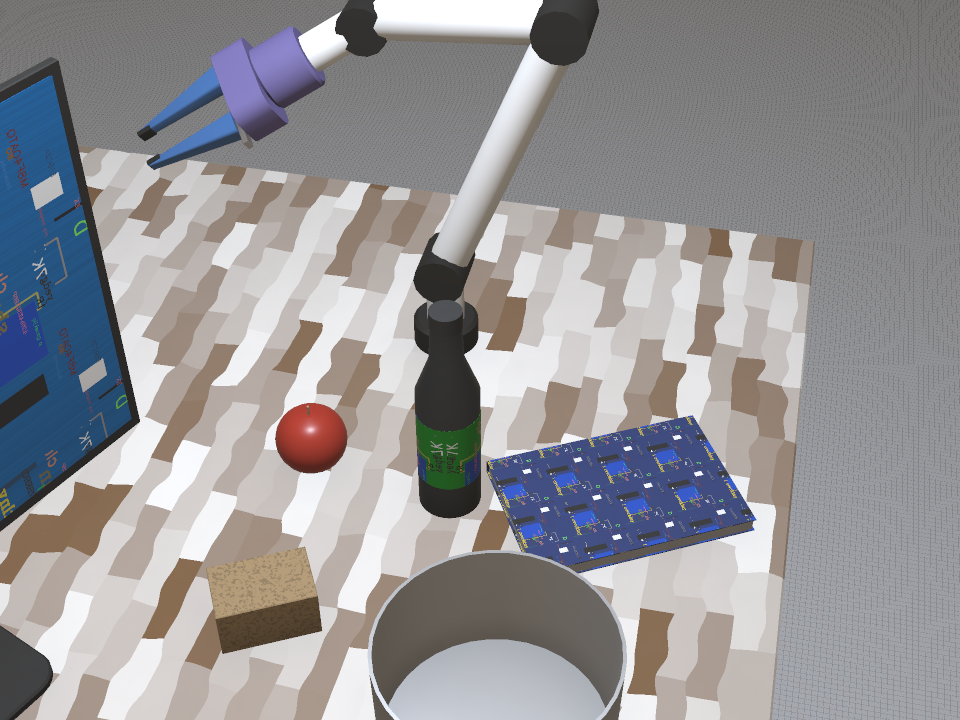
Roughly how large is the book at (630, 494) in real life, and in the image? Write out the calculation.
Physical size ≈ 22.1 cm
Endpoints: (509, 522), (727, 473)
Size in pixels = √((727 - 509)² + (522 - 473)²) = 223 px
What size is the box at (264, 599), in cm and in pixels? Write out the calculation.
Physical size ≈ 8.8 cm
Endpoints: (214, 611), (315, 588)
Size in pixels = √((315 - 214)² + (611 - 588)²) = 104 px
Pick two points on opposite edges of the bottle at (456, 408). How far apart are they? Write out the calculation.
Physical size ≈ 5.8 cm
Endpoints: (415, 408), (480, 408)
Size in pixels = 480 - 415 = 65 px
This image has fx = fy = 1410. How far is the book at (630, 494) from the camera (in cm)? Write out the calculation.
Depth = focal length × physical size / size in pixels = 1410 × 22.1 / 223 = 139.7 cm
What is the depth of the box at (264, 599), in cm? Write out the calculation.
Depth = focal length × physical size / size in pixels = 1410 × 8.8 / 104 = 119.3 cm
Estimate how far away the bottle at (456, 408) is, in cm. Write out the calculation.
Depth = focal length × physical size / size in pixels = 1410 × 5.8 / 65 = 125.8 cm
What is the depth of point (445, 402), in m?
1.250
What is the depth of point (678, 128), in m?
3.226
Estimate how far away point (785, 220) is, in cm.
295.6
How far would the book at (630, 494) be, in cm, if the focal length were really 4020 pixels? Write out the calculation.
Depth = focal length × physical size / size in pixels = 4020 × 22.1 / 223 = 398.4 cm
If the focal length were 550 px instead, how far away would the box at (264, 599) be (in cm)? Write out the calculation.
Depth = focal length × physical size / size in pixels = 550 × 8.8 / 104 = 46.5 cm
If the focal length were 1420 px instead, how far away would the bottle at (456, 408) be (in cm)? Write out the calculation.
Depth = focal length × physical size / size in pixels = 1420 × 5.8 / 65 = 126.7 cm
